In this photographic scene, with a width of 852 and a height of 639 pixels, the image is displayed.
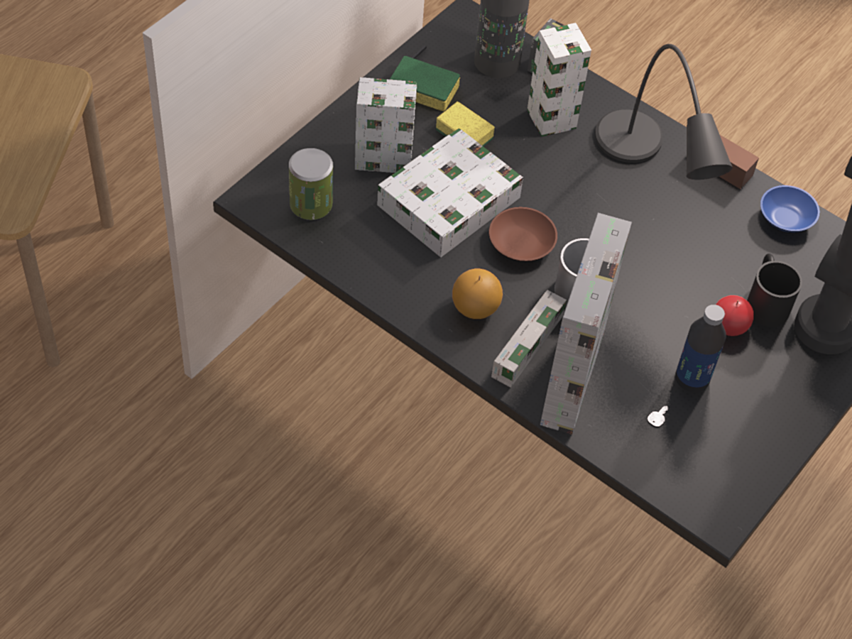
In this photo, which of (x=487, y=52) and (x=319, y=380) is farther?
(x=319, y=380)

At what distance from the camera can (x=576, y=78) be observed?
2789 millimetres

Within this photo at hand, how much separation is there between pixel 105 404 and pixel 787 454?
56.61 inches

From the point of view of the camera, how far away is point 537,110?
2.871 m

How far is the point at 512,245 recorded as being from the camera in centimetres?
273.1

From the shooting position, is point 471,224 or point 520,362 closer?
point 520,362

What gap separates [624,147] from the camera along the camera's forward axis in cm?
286.0

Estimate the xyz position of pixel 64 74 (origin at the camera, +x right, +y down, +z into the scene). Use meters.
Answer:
(-0.721, -0.488, 3.163)

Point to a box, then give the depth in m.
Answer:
(528, 339), 2.565 m

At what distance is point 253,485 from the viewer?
3.165 metres

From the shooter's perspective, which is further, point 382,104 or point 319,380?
point 319,380

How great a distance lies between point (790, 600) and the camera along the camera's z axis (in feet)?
10.107

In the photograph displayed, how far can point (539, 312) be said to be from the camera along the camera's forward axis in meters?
2.597

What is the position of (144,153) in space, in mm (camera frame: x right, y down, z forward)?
(-650, -384, 3661)

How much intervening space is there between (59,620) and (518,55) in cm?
136.0

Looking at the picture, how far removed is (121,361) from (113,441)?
0.198 m

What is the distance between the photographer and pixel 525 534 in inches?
123.38

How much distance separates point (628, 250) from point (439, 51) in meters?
0.569
